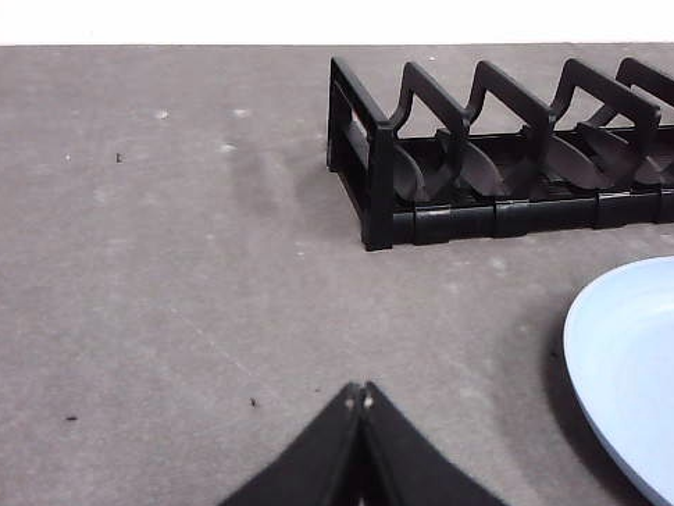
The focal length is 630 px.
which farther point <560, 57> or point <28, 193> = Point <560, 57>.
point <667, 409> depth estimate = 0.272 m.
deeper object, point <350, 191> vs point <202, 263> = Point <350, 191>.
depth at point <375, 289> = 0.341 m.
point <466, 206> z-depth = 0.381 m.
